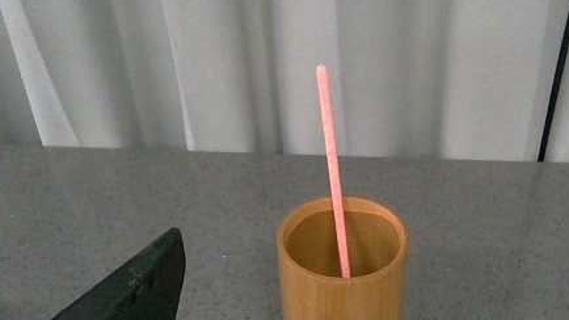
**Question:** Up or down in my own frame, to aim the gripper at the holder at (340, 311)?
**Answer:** It's down in the gripper's frame.

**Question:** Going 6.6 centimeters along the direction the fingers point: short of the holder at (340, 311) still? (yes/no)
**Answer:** yes

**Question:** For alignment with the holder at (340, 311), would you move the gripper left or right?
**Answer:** Left, that's it.

